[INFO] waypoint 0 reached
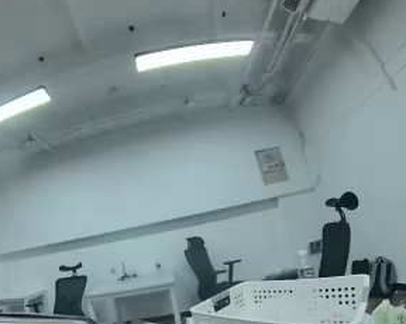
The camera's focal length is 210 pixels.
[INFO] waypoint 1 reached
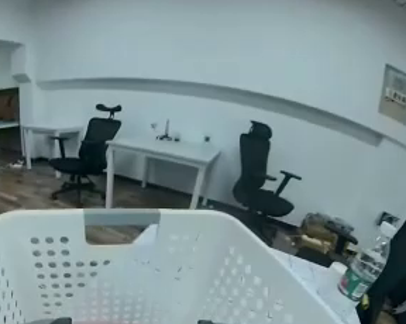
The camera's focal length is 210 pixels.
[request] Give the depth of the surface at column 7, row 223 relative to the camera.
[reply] Depth: 0.13 metres.
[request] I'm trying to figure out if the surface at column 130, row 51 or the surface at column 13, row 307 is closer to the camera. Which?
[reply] The surface at column 13, row 307 sits closer.
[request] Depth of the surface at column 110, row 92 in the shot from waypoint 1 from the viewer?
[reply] Maybe 2.88 metres.
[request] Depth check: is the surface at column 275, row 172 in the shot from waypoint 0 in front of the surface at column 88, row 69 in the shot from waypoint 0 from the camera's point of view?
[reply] No.
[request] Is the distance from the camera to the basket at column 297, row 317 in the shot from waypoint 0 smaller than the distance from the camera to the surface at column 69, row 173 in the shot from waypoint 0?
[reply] Yes.
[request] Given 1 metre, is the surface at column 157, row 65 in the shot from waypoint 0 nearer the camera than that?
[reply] No.
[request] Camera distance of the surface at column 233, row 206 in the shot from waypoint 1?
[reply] Approximately 2.89 metres.
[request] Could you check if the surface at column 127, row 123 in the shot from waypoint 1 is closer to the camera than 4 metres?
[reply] Yes.
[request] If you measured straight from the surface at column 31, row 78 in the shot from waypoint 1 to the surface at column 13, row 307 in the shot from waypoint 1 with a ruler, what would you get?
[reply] 4.17 metres
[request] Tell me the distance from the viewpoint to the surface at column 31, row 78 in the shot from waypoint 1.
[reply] 2.91 metres from the camera.
